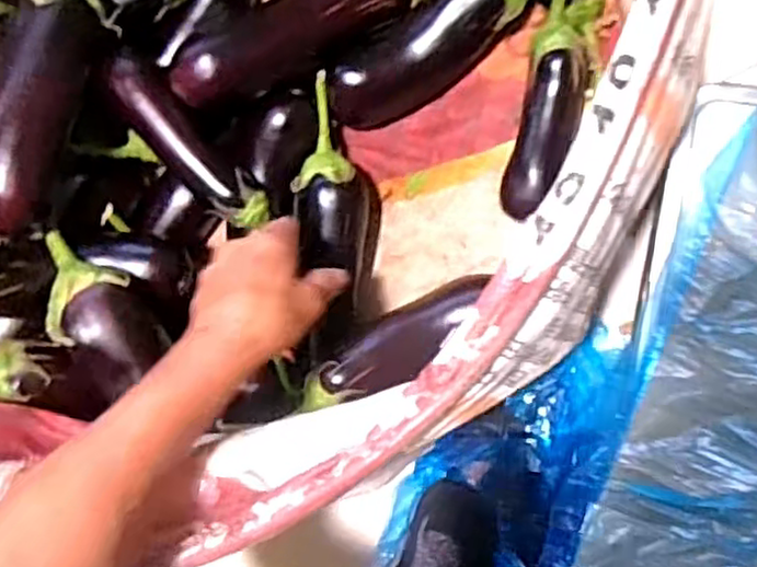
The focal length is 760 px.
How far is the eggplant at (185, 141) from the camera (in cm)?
55.8
